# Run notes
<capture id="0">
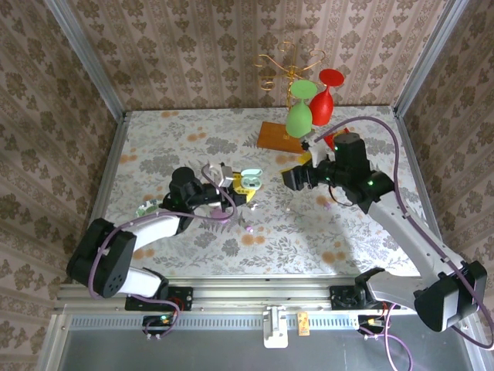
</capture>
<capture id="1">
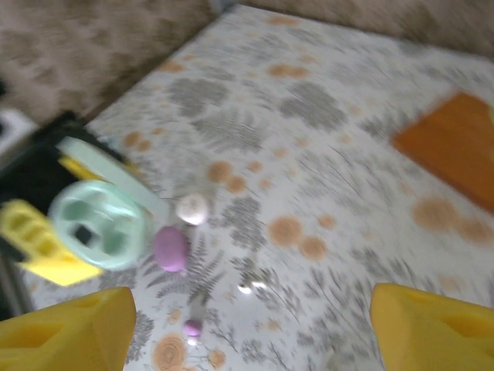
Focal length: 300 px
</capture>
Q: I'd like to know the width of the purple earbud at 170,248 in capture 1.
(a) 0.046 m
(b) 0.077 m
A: (a) 0.046 m
